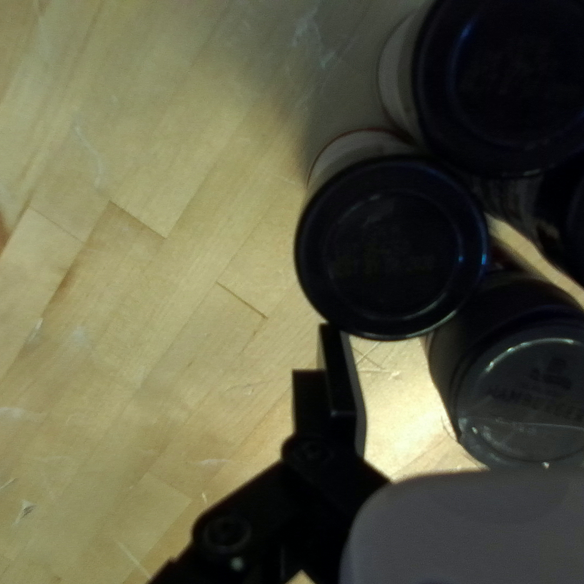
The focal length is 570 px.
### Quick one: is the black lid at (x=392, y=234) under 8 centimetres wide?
Yes

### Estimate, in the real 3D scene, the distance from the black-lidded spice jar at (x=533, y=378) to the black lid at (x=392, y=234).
4.8 centimetres

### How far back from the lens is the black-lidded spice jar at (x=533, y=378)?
13.3 centimetres

